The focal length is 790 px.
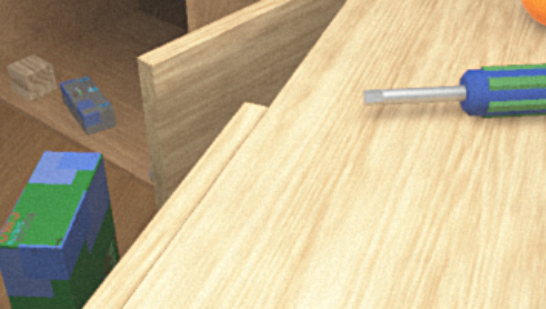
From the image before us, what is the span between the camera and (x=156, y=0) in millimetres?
1063

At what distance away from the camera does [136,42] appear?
3.126ft

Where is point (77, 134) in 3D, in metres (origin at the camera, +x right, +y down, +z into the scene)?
(-0.195, -0.021, 0.800)

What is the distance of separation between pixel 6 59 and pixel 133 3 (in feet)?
0.61

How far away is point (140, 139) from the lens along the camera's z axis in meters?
0.79

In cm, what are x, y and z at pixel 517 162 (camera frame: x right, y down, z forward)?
(12.0, 0.4, 38.4)

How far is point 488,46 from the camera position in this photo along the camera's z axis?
477 millimetres

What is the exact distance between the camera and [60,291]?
17.52 inches

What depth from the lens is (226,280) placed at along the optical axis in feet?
1.07

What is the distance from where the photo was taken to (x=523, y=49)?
0.47 m

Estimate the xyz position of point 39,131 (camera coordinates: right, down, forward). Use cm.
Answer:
(-23.9, -2.5, 81.9)

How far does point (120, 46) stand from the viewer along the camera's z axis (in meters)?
0.94

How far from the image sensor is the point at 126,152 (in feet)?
2.54
